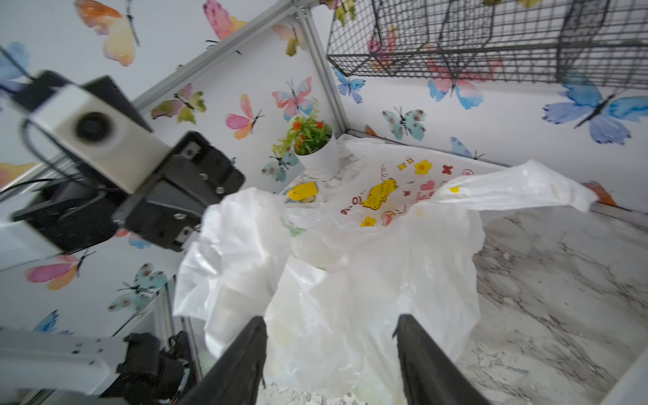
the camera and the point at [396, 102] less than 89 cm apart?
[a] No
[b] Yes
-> [b]
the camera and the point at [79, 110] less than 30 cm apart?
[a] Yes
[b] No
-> [a]
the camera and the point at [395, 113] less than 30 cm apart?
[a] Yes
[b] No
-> [b]
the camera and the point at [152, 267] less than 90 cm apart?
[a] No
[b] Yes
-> [b]
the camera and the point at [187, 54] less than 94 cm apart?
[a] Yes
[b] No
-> [a]
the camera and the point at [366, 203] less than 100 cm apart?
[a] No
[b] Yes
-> [b]
